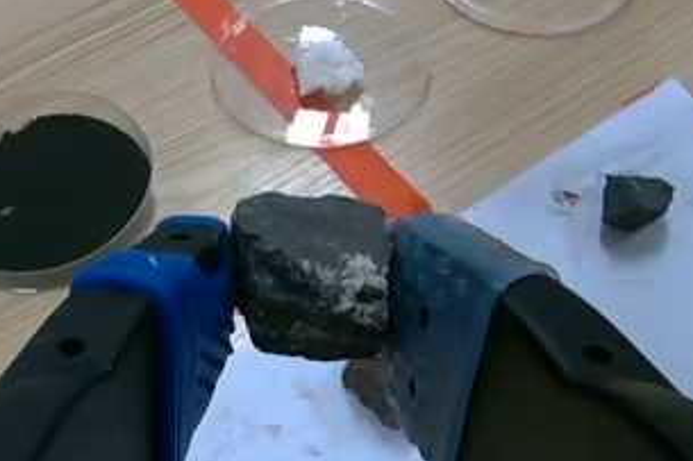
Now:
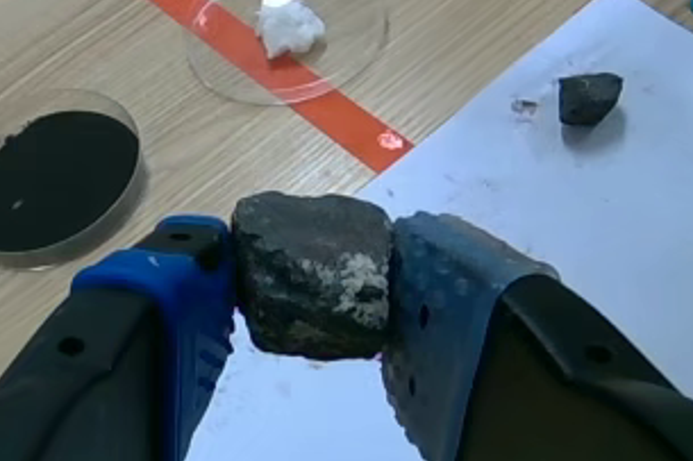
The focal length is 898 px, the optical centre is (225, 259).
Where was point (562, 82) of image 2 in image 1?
[609, 179]
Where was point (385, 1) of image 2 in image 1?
[429, 52]
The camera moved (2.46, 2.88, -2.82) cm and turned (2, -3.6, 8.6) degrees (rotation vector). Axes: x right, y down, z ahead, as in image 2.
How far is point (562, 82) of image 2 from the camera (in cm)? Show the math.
Same point in image 1: (609, 179)
Lens distortion: small
Corrected for the turn = (609, 179) rotated by (-2, 3.6, -8.6) degrees = (661, 146)
Disparity in x = 661 - 562 = 99 px
Pixels from centre = 661 - 225 = 436 px
Depth = (focal length * move right - pixels from centre * move ahead) / disparity = (898 * 2.46 - 436 * (-2.82)) / 99 = (2209.08 - (-1229.52)) / 99 = 3438.6 / 99 = 34.7 cm
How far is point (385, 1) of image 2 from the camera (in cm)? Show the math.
Same point in image 1: (429, 52)
Lens distortion: small
Corrected for the turn = (429, 52) rotated by (-2, 3.6, -8.6) degrees = (456, 49)
Disparity in x = 456 - 385 = 71 px
Pixels from centre = 456 - 225 = 231 px
Depth = (focal length * move right - pixels from centre * move ahead) / disparity = (898 * 2.46 - 231 * (-2.82)) / 71 = (2209.08 - (-651.42)) / 71 = 2860.5 / 71 = 40.3 cm
